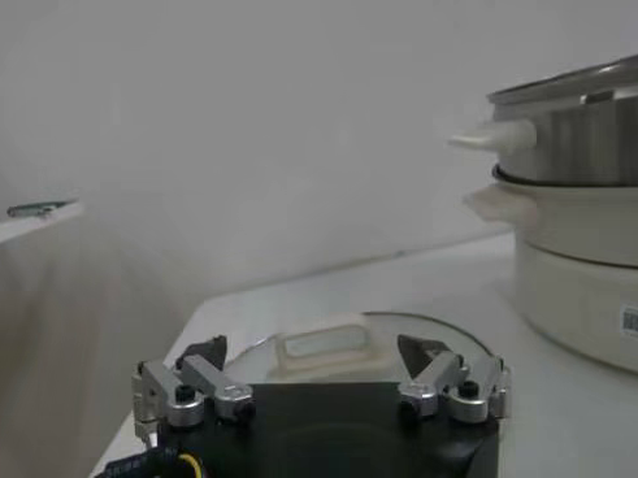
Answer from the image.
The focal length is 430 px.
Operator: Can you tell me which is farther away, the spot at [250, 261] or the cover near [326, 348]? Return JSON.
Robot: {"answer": "spot at [250, 261]"}
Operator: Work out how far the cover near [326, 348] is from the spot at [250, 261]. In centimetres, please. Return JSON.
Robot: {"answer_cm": 34.7}
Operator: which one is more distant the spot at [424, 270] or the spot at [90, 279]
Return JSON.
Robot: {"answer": "spot at [90, 279]"}
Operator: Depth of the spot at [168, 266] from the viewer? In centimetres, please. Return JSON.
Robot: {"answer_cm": 72.7}
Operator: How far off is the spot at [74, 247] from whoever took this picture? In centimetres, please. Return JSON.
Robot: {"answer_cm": 72.4}
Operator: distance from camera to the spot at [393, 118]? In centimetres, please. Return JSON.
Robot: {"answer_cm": 65.7}
